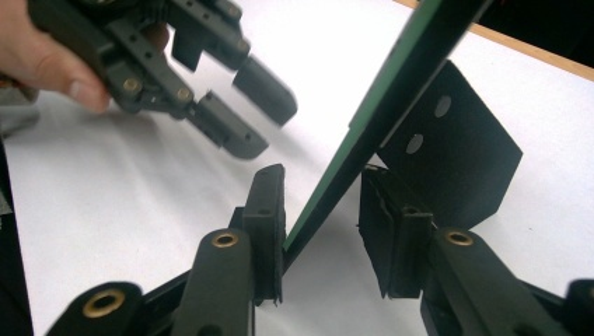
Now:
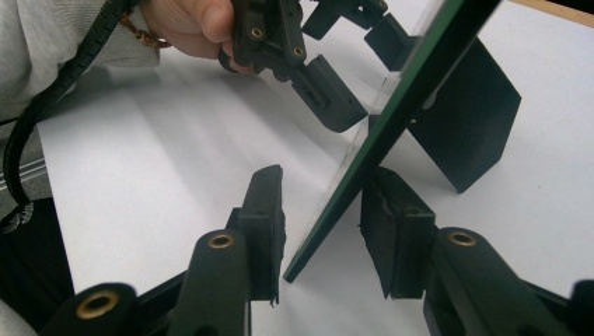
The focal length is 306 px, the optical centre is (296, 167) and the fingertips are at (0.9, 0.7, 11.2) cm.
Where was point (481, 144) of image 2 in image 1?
[475, 194]
